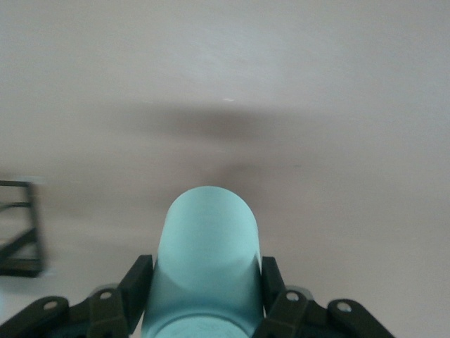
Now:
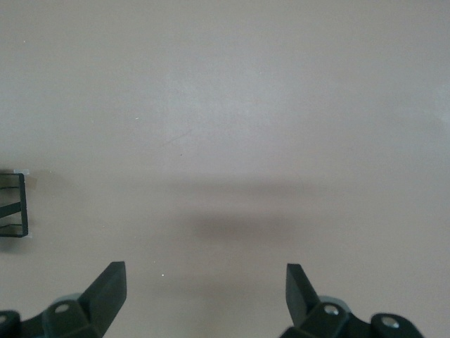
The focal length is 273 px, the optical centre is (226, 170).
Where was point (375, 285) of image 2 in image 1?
out of view
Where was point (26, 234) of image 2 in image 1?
[41, 268]
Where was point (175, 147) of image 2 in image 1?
[291, 151]
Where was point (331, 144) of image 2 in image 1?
out of view
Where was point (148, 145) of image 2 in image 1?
[245, 145]
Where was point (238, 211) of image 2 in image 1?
[375, 253]
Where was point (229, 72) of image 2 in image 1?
[412, 17]
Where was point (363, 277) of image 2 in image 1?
out of view
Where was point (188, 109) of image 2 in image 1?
[323, 85]
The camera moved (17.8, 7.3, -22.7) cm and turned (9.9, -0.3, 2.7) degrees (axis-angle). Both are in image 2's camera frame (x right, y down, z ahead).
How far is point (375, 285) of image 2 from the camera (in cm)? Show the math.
In image 1: out of view, so can't triangulate
Depth by eye ≈ 56.9 cm
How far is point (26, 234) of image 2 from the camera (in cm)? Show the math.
In image 1: (41, 268)
Lens distortion: small
Without the rotation = (41, 268) rotated by (-9.9, 0.3, -2.7) degrees = (34, 335)
Disparity in y = 335 - 234 = 101 px
Pixels from centre = 335 - 170 = 165 px
Depth = (focal length × move down - pixels from centre × move ahead) / disparity = (273 × 7.3 - 165 × (-22.7)) / 101 = (1992.9 - (-3745.5)) / 101 = 5738.4 / 101 = 56.8 cm
